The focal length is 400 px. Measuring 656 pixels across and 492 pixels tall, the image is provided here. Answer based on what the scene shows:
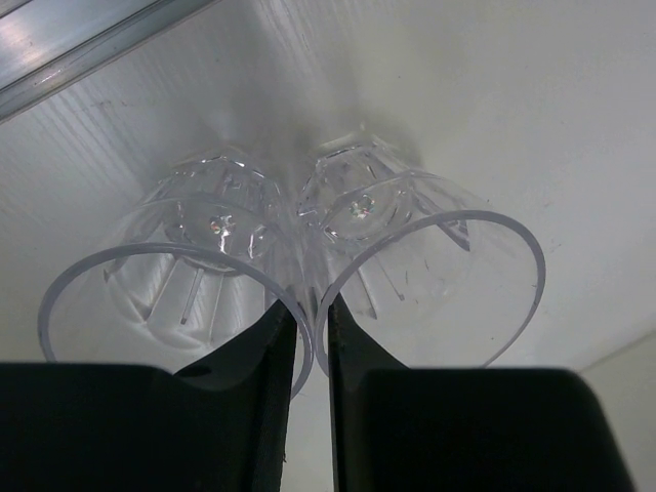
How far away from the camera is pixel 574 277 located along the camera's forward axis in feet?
0.95

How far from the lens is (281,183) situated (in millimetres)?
200

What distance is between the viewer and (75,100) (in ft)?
0.53

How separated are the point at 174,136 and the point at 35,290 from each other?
11.1 centimetres

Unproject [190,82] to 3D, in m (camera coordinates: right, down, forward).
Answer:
(-0.057, -0.070, 0.167)

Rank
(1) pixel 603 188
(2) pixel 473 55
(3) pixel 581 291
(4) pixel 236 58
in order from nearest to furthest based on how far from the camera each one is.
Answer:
(4) pixel 236 58 < (2) pixel 473 55 < (1) pixel 603 188 < (3) pixel 581 291

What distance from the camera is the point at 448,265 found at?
0.827 feet

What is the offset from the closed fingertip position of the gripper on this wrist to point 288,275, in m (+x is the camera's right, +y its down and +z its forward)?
(-0.016, -0.002, 0.076)

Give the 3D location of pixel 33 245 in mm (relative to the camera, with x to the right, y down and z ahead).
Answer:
(-141, -2, 190)

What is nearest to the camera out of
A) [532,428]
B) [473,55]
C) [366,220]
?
[532,428]

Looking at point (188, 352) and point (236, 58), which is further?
point (188, 352)

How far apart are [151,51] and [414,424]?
0.571ft

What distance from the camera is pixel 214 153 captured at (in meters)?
0.18

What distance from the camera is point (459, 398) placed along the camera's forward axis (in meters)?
0.03

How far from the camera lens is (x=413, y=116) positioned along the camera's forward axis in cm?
19.6

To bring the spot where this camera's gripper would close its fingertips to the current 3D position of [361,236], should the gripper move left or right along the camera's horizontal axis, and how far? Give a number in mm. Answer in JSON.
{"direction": "right", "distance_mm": 25}

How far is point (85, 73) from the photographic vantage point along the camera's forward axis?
158 millimetres

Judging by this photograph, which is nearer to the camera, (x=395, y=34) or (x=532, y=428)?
(x=532, y=428)

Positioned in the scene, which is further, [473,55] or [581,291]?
[581,291]

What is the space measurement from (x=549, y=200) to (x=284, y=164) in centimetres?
16.4

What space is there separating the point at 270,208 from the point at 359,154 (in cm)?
5.2

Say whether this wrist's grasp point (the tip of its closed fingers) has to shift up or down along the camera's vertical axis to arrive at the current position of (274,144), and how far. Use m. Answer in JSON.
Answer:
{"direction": "up", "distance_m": 0.066}

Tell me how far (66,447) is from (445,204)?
21.8cm

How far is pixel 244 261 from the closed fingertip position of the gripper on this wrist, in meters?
0.07

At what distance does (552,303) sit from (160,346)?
0.904ft

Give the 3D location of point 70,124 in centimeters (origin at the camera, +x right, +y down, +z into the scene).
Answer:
(-10.7, -5.2, 16.5)

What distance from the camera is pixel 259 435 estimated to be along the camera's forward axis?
0.07 meters
